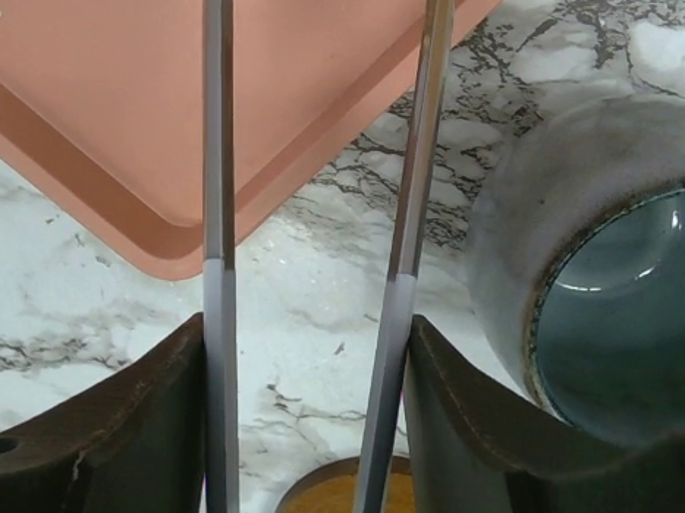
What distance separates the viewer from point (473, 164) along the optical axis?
22.7cm

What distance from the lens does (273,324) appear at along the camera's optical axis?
0.260m

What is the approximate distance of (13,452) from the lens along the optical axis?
7.1 centimetres

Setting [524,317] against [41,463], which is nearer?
[41,463]

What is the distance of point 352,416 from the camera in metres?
0.275

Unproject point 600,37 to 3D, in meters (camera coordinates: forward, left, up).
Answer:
(0.207, -0.085, 0.072)

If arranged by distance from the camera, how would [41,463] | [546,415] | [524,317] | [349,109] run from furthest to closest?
[349,109], [524,317], [546,415], [41,463]

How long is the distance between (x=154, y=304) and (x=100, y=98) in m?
0.088

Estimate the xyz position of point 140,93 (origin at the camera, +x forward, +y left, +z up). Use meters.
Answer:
(0.212, 0.068, 0.055)

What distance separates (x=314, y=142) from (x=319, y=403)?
128mm

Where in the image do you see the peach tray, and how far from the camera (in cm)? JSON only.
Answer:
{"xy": [6, 19], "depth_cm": 20.6}

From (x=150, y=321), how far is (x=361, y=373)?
91 millimetres

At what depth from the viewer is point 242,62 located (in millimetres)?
205

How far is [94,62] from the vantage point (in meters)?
0.209

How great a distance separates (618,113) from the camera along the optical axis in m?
0.172

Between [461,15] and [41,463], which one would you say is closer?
[41,463]

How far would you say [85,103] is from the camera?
215mm

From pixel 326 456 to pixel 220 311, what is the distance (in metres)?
0.174
